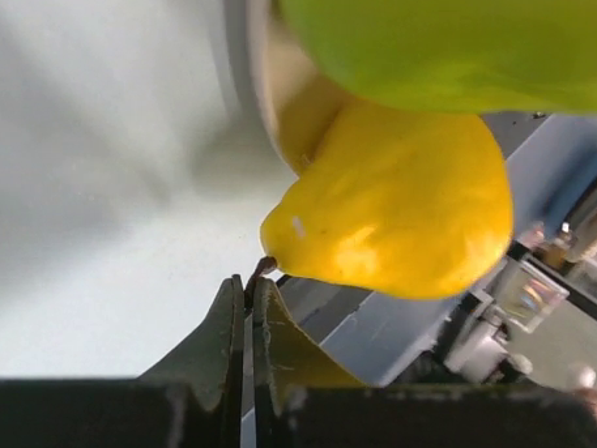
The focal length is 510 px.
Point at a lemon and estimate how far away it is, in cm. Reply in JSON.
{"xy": [395, 220], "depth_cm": 15.9}
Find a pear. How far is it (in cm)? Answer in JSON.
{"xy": [473, 5], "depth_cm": 9.1}
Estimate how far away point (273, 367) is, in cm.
8.5
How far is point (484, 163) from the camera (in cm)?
16.5
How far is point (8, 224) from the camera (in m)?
0.13
